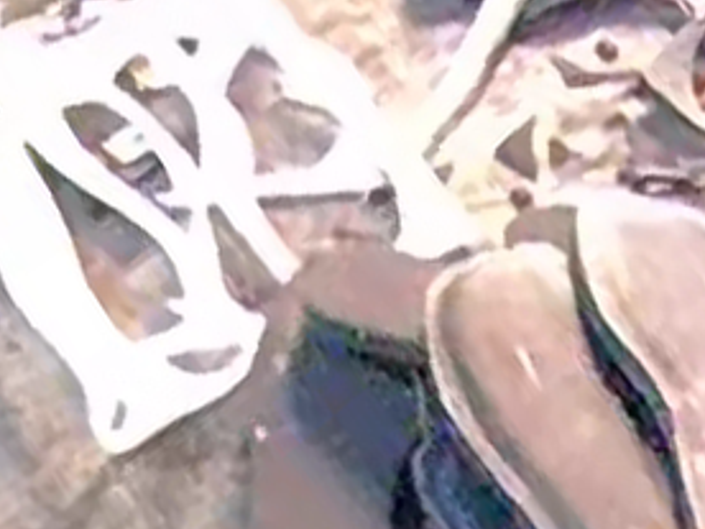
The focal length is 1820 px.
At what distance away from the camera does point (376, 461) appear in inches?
31.95

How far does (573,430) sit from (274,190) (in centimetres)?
28.4

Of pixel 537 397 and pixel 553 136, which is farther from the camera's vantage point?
pixel 553 136

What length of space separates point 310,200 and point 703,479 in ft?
1.057

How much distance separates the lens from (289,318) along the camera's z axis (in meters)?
0.906

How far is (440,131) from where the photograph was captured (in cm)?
101.5

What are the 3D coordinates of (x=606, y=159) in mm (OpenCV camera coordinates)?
(139, -57, 998)

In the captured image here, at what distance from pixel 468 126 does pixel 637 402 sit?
27.2 cm

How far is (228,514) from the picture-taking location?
2.736ft

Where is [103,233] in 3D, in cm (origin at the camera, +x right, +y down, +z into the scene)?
(-13.5, -1.7, 98.8)

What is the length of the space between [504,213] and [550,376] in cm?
18.2

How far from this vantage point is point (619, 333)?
2.660 feet

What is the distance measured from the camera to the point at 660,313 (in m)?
0.823

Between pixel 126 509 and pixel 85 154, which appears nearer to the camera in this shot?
pixel 126 509

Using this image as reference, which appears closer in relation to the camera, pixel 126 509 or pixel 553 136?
pixel 126 509

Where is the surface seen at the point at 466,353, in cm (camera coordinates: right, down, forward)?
(5.1, 4.0, 82.0)

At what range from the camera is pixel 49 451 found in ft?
2.933

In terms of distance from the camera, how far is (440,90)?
3.379ft

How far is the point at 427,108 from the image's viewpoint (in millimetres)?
1031

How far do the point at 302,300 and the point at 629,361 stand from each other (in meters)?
0.188

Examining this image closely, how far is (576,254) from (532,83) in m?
0.213
